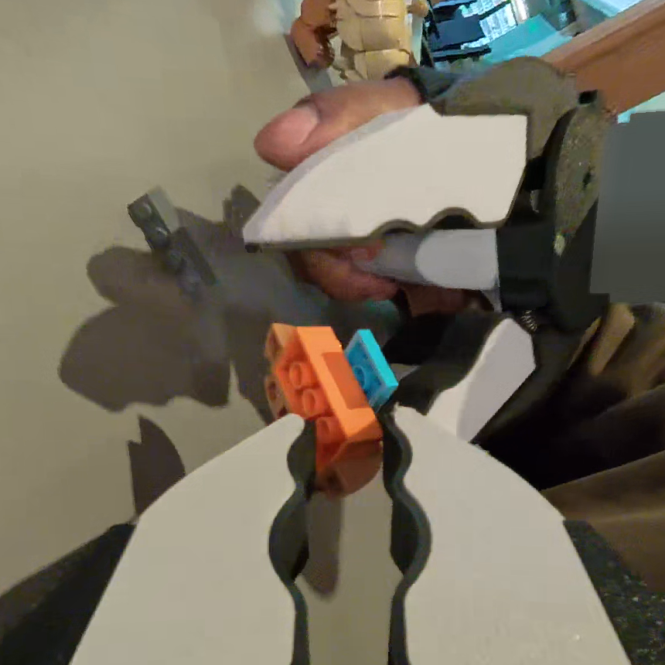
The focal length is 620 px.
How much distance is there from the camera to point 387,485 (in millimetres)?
118

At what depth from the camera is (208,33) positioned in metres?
0.327

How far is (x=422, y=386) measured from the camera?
179 mm

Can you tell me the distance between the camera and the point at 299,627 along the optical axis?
71 mm

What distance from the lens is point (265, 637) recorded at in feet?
0.230

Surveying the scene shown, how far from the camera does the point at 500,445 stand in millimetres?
408

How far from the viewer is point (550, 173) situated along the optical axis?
19.5cm

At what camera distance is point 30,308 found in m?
0.150
